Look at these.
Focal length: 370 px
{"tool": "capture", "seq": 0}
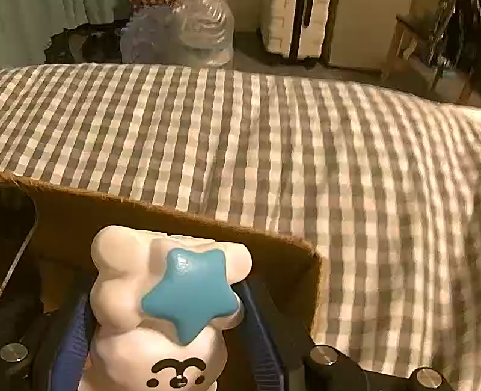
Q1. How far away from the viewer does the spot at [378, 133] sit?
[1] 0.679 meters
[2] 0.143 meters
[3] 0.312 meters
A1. [3]

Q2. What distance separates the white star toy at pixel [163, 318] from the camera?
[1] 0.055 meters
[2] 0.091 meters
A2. [2]

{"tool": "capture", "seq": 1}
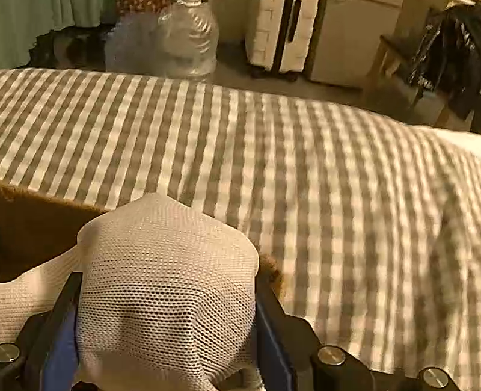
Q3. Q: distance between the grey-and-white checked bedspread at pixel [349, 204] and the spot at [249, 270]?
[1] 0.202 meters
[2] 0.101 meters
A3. [1]

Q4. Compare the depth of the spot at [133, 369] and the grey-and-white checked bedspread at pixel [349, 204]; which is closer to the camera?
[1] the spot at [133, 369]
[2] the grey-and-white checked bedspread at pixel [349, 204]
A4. [1]

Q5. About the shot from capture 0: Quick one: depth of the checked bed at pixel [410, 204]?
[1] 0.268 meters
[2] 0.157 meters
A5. [1]

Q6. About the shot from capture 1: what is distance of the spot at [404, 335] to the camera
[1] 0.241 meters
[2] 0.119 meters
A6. [1]

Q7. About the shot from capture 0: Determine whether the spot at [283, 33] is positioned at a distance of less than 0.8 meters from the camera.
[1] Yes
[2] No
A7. [2]

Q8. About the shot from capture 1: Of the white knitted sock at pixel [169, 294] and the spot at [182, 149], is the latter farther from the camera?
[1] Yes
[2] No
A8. [1]

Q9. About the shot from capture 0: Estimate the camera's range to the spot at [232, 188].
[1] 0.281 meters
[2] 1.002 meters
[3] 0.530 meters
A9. [1]

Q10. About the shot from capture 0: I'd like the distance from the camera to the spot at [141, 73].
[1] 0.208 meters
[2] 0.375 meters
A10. [2]

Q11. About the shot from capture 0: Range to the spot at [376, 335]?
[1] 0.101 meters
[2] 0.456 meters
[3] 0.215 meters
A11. [3]

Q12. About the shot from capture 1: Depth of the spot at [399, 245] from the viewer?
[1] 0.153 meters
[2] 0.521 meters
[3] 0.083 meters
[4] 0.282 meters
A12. [4]

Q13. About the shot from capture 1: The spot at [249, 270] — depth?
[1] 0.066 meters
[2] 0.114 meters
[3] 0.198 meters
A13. [2]

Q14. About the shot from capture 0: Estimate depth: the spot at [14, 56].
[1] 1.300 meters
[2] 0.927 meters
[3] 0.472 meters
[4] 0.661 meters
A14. [1]

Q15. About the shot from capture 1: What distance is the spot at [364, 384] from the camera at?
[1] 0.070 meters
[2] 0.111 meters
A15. [1]

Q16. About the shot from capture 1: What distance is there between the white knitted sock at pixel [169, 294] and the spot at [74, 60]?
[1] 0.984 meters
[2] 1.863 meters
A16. [2]

